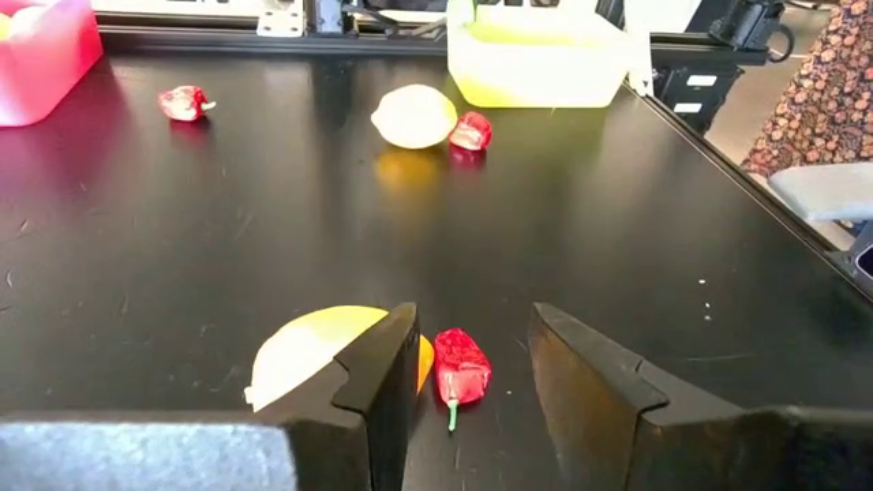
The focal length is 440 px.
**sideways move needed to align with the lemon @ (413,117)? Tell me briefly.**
It's 0.032 metres to the left.

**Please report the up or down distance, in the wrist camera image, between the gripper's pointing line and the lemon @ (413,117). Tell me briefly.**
It's 0.033 metres up.

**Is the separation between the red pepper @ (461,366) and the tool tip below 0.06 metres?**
no

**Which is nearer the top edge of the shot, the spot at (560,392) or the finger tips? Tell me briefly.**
The finger tips are nearer the top of the shot than the spot at (560,392).

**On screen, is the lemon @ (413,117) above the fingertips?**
Yes.

